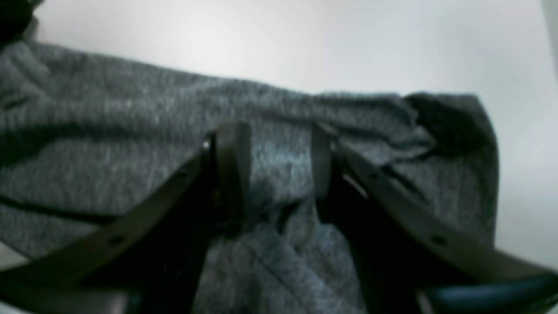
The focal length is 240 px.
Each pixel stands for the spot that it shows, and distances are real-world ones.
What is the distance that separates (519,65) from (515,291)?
0.751ft

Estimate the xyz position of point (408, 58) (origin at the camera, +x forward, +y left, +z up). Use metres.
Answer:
(0.181, -0.098, 0.075)

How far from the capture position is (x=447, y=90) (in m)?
0.176

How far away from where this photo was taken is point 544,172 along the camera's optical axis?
16.7cm

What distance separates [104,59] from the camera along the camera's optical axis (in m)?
0.139

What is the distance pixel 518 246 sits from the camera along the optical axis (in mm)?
154

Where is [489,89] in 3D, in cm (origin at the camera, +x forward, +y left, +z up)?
(17.9, -15.9, 5.2)

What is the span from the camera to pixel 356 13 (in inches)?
7.32

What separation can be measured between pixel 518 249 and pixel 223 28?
0.828 feet

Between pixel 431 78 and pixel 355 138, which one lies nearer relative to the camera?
pixel 355 138

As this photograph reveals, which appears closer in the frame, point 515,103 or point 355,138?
point 355,138

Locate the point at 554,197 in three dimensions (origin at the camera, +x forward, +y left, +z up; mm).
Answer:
(163, -192, -28)

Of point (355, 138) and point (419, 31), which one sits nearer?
point (355, 138)

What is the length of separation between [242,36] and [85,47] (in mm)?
109

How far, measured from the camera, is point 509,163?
6.56 inches

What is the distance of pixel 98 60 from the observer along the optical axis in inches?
5.47

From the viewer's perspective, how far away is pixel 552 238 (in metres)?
0.157

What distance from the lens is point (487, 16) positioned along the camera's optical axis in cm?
19.5

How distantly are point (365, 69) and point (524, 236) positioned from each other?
0.155m

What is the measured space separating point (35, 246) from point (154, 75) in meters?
0.110

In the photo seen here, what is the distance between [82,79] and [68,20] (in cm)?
7.1
